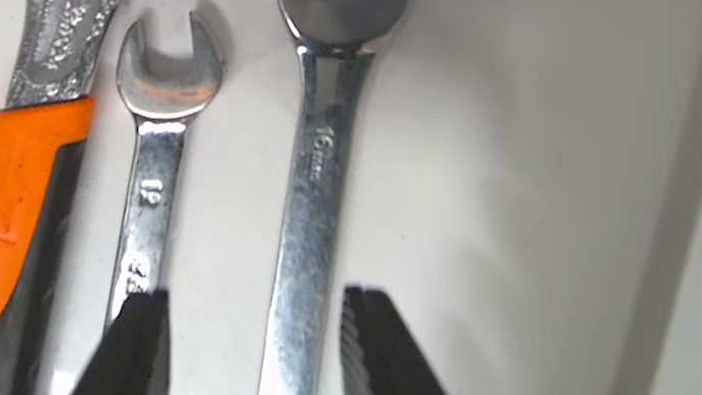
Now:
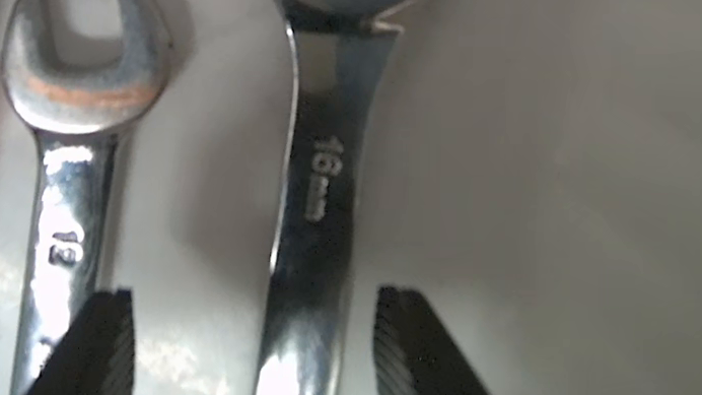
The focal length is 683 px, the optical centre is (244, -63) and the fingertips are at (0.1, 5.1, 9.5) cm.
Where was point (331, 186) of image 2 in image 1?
[325, 158]
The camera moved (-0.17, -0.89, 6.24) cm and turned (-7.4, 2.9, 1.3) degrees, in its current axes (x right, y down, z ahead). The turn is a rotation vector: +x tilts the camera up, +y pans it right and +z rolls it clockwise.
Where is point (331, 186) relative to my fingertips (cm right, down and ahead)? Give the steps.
In image 1: (325, 158)
Lens distortion: small
Corrected for the turn = (325, 158) rotated by (7.4, -2.9, -1.3) degrees = (292, 62)
Disparity in y = 62 − 186 = -124 px
Pixels from centre = 62 − (-63) = 125 px
Depth = (focal length × move down − pixels from centre × move ahead) ÷ disparity = (683 × (-0.89) − 125 × 6.24) ÷ (-124) = (-607.87 − 780) ÷ (-124) = -1387.87 ÷ (-124) = 11.2 cm
Right of the camera ≈ 1.4 cm
Down from the camera ≈ 3.8 cm
From the fingertips = (right, down, depth) − fingertips = (1.4, 3.8, 11.2) − (0.1, 5.1, 9.5) = (1.3, -1.3, 1.7) cm
Between the fingers? no
